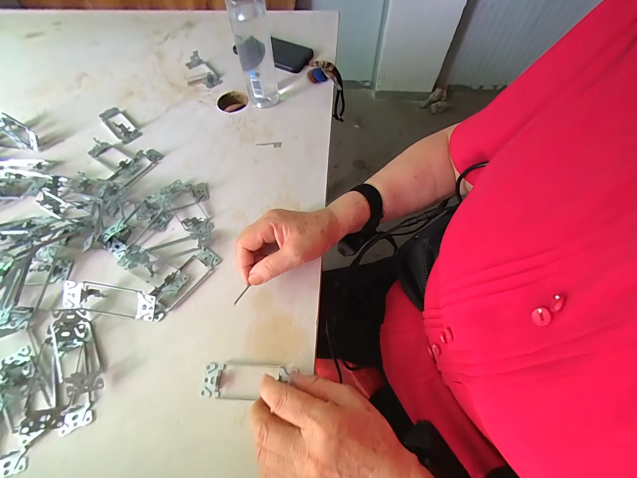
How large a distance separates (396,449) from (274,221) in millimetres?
247

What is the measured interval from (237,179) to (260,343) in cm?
25.3

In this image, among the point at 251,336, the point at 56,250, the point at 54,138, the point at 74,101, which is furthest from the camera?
the point at 74,101

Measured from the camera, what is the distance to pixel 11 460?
0.902 feet

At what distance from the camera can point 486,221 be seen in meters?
0.241

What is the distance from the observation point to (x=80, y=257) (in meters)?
0.381

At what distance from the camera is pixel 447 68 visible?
1317mm

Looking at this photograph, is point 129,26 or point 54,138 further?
point 129,26

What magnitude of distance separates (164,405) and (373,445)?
0.224m

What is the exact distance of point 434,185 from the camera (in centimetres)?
37.7

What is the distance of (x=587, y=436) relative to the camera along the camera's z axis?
151 mm

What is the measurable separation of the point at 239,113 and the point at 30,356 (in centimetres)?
44.9

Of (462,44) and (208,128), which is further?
(462,44)

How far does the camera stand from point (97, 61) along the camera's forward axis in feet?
1.881

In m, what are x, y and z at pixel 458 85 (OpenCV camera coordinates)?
(0.738, -0.810, 1.426)

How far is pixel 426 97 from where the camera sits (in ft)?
4.540

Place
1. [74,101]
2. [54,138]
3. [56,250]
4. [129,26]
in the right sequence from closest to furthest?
[56,250]
[54,138]
[74,101]
[129,26]

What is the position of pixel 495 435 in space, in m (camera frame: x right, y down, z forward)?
(0.132, 0.146, 0.202)

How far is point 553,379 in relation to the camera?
166mm

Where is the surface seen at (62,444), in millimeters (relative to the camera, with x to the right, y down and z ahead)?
(-267, 214, 282)

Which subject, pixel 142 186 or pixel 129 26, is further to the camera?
pixel 129 26

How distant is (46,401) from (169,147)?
37.4 centimetres

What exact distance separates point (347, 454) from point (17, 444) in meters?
0.344
